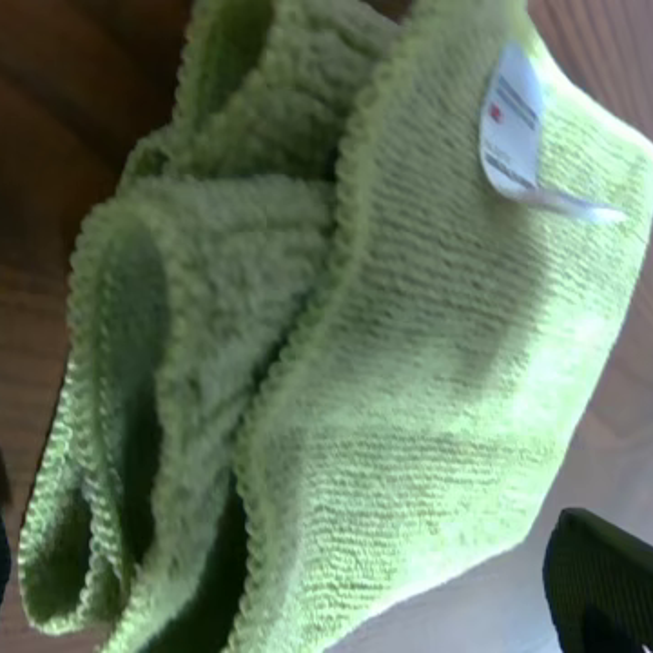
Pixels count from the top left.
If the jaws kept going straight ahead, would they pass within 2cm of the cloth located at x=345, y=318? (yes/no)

no

